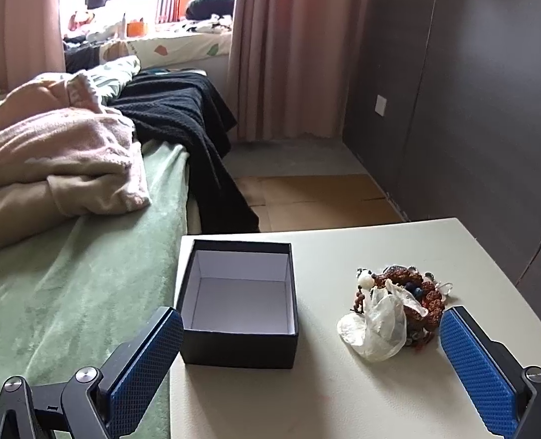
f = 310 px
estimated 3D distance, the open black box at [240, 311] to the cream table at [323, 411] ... 13.2 cm
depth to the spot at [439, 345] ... 26.9 cm
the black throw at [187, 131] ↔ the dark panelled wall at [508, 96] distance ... 84.1 cm
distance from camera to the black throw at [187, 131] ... 70.4 cm
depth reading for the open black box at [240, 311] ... 30.9 cm
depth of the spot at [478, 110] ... 71.9 cm
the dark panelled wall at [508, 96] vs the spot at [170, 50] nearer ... the dark panelled wall at [508, 96]
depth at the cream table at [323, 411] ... 22.3 cm
